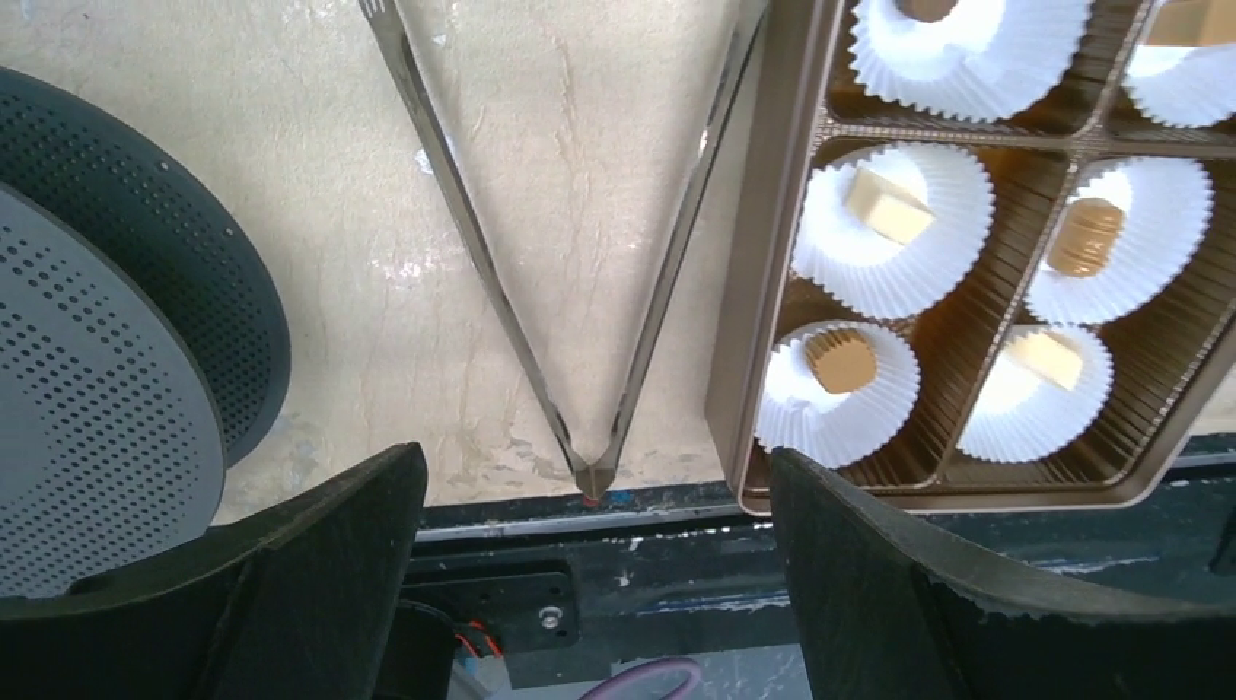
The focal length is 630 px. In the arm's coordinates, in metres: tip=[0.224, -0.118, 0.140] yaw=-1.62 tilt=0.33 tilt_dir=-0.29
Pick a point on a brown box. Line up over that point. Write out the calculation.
Brown box: at (821, 120)
Spot straight below the gripper: (581, 252)
Gap right in the picture ≈ 0.074 m
Gap up in the picture ≈ 0.062 m
Picture right, in the arm's axes = (cos(yaw), sin(yaw)) = (cos(-1.62), sin(-1.62)) = (-0.049, -0.999)
Picture up, in the arm's axes = (-sin(yaw), cos(yaw)) = (0.999, -0.049)
Move = gap right * picture right + gap up * picture up = 0.074 * (-0.049, -0.999) + 0.062 * (0.999, -0.049) = (0.058, -0.077) m
New position = tip + move = (0.224, -0.118) + (0.058, -0.077) = (0.282, -0.195) m
Length of the move = sqrt(0.058^2 + (-0.077)^2) = 0.096 m
Lined up already (within 0.02 m)? 0.096 >= 0.02, so no
